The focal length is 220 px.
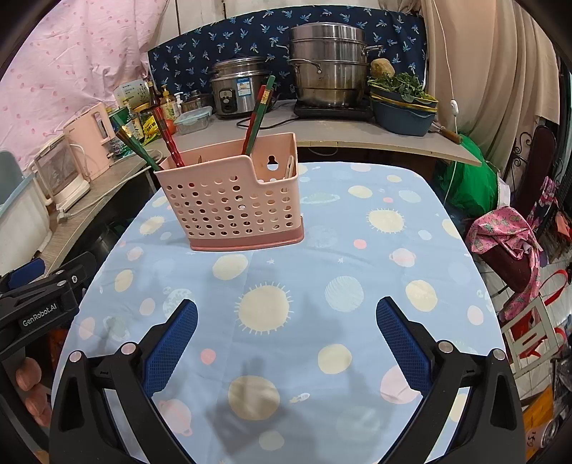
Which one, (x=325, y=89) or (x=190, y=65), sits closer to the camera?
(x=325, y=89)

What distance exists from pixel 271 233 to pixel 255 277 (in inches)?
2.63

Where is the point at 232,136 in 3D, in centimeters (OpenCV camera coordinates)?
(-17.0, -32.1, 62.3)

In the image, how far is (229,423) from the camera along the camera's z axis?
0.525 ft

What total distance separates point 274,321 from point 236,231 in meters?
0.139

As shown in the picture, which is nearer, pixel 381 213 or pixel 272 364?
pixel 272 364

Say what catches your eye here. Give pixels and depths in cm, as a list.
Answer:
- holder (232,207): 27.7 cm

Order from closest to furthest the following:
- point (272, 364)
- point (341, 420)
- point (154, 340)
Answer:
point (154, 340)
point (341, 420)
point (272, 364)

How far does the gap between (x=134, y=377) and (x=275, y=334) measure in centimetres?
19.8

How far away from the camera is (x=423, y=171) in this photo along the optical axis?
2.154ft

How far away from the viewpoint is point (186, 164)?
295 mm

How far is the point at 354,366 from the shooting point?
194 millimetres

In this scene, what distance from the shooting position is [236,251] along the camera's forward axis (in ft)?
1.079

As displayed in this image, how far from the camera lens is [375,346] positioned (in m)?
0.205

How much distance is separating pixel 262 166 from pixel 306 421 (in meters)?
0.319

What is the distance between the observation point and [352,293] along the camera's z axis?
0.843 ft

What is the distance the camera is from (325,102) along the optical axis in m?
0.651

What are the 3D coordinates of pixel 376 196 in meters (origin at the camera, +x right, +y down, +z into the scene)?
(0.172, -0.083, 0.397)
